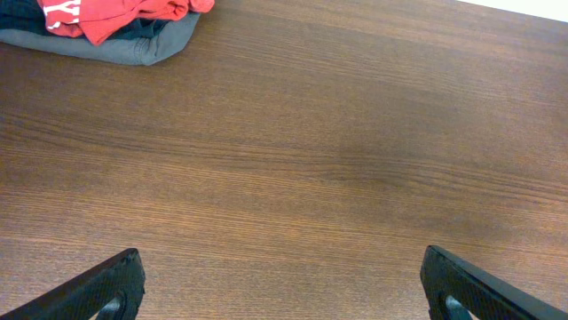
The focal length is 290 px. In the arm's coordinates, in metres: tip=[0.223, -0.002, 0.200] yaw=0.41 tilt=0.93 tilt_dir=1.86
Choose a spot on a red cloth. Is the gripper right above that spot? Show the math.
Red cloth: at (93, 18)
Spot straight below the gripper: (249, 291)
Gap right in the picture ≈ -0.199 m
Gap up in the picture ≈ 0.278 m
Picture right, in the arm's axes = (cos(yaw), sin(yaw)) = (cos(0.41), sin(0.41)) = (0.917, 0.399)
Picture up, in the arm's axes = (-sin(yaw), cos(yaw)) = (-0.399, 0.917)
Move = gap right × picture right + gap up × picture up = -0.199 × (0.917, 0.399) + 0.278 × (-0.399, 0.917) = (-0.293, 0.176) m
Target = tip + move = (0.223, -0.002) + (-0.293, 0.176) = (-0.070, 0.174) m
Length of the move = √((-0.293)² + 0.176²) = 0.342 m
Lined up (within 0.02 m)? 0.342 ≥ 0.02, so no
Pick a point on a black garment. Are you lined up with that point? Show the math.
Black garment: at (22, 17)
Spot straight below the gripper: (249, 291)
Gap right in the picture ≈ -0.289 m
Gap up in the picture ≈ 0.290 m
Picture right, in the arm's axes = (cos(yaw), sin(yaw)) = (cos(0.41), sin(0.41)) = (0.917, 0.399)
Picture up, in the arm's axes = (-sin(yaw), cos(yaw)) = (-0.399, 0.917)
Move = gap right × picture right + gap up × picture up = -0.289 × (0.917, 0.399) + 0.290 × (-0.399, 0.917) = (-0.381, 0.151) m
Target = tip + move = (0.223, -0.002) + (-0.381, 0.151) = (-0.158, 0.149) m
Length of the move = √((-0.381)² + 0.151²) = 0.410 m
Lined up (within 0.02 m)? 0.410 ≥ 0.02, so no
